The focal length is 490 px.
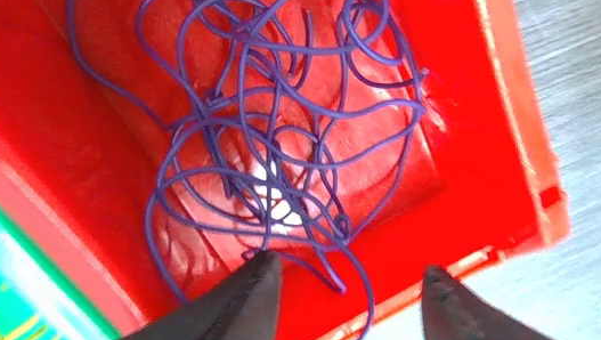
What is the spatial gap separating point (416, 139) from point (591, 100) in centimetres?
8.7

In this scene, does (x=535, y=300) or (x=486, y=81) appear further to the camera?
(x=535, y=300)

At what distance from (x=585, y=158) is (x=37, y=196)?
0.23 meters

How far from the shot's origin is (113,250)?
5.00 inches

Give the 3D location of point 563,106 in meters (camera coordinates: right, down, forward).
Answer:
(0.119, -0.029, 0.212)

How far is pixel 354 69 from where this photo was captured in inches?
7.36

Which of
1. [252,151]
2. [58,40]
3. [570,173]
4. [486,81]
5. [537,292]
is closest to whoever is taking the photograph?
[486,81]

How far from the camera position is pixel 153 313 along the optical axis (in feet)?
0.43

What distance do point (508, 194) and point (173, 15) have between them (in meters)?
0.12

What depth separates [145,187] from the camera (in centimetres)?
17.5

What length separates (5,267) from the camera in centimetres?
11.3

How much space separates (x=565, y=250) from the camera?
245mm

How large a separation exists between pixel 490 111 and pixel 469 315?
62mm

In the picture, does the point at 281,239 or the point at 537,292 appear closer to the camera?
the point at 281,239

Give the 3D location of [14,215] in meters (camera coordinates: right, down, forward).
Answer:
(-0.059, 0.010, 0.108)

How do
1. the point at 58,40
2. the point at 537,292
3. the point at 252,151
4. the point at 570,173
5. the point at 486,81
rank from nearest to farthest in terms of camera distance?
1. the point at 486,81
2. the point at 58,40
3. the point at 252,151
4. the point at 570,173
5. the point at 537,292

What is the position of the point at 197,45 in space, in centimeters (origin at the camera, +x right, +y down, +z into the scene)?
(-3.4, -4.2, 17.7)

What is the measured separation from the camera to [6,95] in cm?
11.5

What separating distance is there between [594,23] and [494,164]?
0.332 ft

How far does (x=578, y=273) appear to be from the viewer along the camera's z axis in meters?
0.25

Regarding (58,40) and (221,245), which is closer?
(58,40)

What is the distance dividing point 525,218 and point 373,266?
0.223ft

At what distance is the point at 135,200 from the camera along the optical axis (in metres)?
0.16
